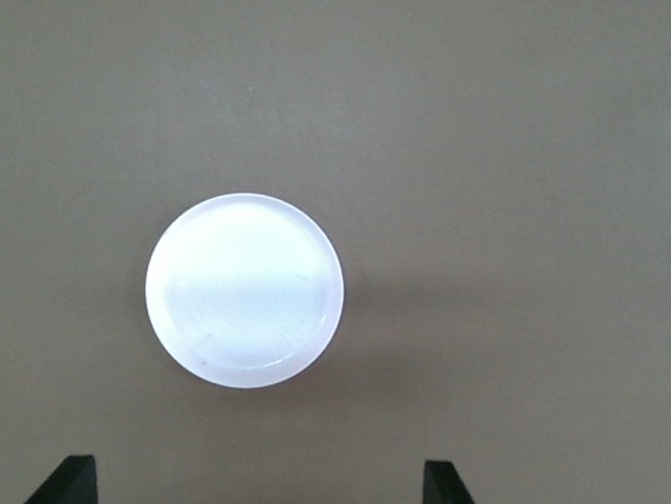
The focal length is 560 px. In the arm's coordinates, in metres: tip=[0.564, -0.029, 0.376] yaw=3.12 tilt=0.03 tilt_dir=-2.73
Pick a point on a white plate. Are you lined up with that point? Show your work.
White plate: at (245, 275)
Going straight down, the gripper lands at: (277, 292)
Gap right in the image ≈ -0.029 m
Gap up in the image ≈ 0.016 m
Image right, in the arm's axes = (cos(yaw), sin(yaw)) = (cos(3.12), sin(3.12)) = (-1.000, 0.022)
Image up, in the arm's axes = (-sin(yaw), cos(yaw)) = (-0.022, -1.000)
Move = gap right · image right + gap up · image up = -0.029 · (-1.000, 0.022) + 0.016 · (-0.022, -1.000) = (0.029, -0.017) m
Target = tip + move = (0.564, -0.029) + (0.029, -0.017) = (0.593, -0.046) m
Length of the move = √(0.029² + (-0.017)²) = 0.034 m
Lined up (within 0.02 m)? 0.034 ≥ 0.02, so no
